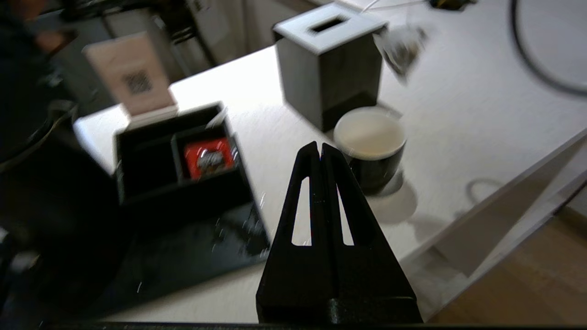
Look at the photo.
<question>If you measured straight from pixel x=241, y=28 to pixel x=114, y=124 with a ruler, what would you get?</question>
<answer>139.8 cm</answer>
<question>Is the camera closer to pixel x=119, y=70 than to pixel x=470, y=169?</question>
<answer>no</answer>
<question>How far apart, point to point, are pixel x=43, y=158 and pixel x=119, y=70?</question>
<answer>29.5 cm</answer>
